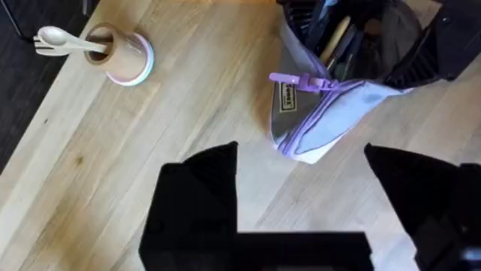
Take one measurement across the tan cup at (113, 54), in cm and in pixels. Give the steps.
Actual span ≈ 5.5 cm
Edges: (104, 70), (125, 34)
Span in pixels = sqrt((125 - 104)^2 + (70 - 34)^2) = 42 px
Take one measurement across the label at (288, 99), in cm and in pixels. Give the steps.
Actual span ≈ 3.0 cm
Edges: (288, 84), (288, 111)
Span in pixels = 111 - 84 = 27 px
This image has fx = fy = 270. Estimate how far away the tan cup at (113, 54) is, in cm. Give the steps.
Depth = focal length * actual span / span in pixels = 270 * 5.5 / 42 = 35.4 cm
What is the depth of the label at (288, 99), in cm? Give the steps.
Depth = focal length * actual span / span in pixels = 270 * 3.0 / 27 = 30.0 cm
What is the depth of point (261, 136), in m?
0.366
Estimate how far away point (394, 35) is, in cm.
29.1
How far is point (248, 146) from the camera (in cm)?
37.0
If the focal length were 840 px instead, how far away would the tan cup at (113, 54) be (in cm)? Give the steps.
Depth = focal length * actual span / span in pixels = 840 * 5.5 / 42 = 110.0 cm
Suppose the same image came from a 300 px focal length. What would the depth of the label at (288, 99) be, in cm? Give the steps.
Depth = focal length * actual span / span in pixels = 300 * 3.0 / 27 = 33.3 cm
